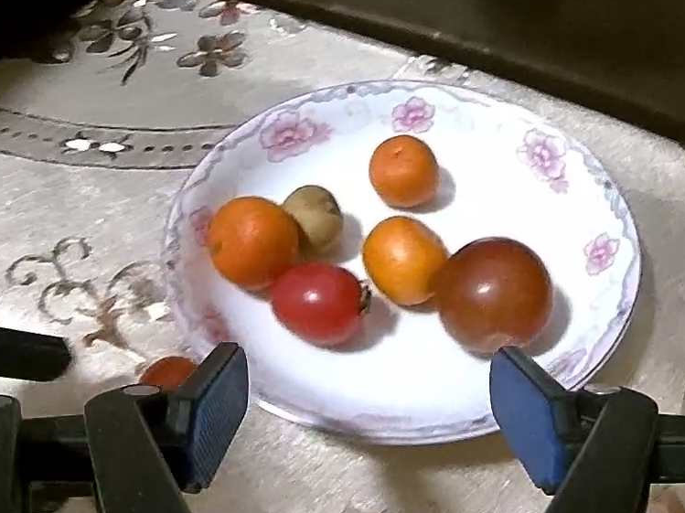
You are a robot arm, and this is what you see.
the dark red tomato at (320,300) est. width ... 3.3 cm
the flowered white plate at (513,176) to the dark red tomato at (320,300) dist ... 11.3 cm
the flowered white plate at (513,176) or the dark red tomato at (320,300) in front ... The dark red tomato
